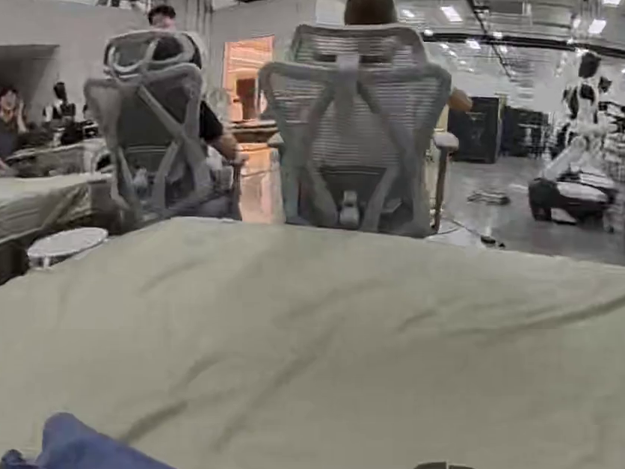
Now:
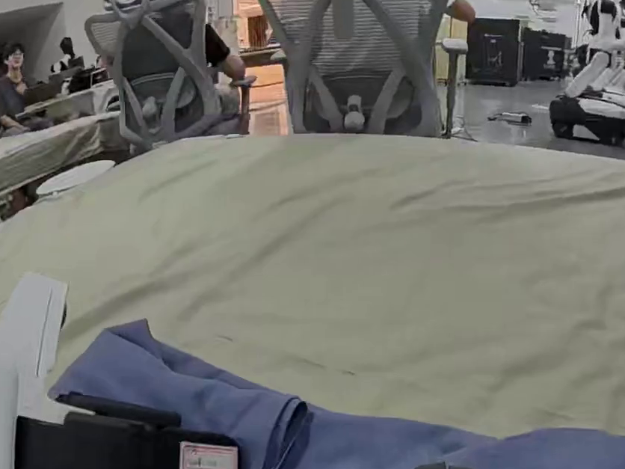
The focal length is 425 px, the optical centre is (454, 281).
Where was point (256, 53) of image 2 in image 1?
[250, 130]
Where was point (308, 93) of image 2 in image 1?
[303, 183]
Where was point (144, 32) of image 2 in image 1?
[140, 103]
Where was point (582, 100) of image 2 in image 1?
[561, 184]
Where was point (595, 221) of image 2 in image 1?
[588, 343]
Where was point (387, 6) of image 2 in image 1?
[387, 107]
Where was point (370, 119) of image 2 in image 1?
[364, 214]
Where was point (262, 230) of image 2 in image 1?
[277, 348]
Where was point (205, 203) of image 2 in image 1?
[213, 308]
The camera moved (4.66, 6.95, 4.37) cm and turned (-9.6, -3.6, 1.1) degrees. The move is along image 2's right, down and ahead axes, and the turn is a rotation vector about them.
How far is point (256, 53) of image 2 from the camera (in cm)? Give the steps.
Match in image 1: (250, 130)
Lens distortion: too large to triangulate
Depth by eye ≈ 169.2 cm
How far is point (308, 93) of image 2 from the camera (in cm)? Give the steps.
Match in image 1: (303, 183)
Lens distortion: too large to triangulate
Depth by eye ≈ 113.7 cm
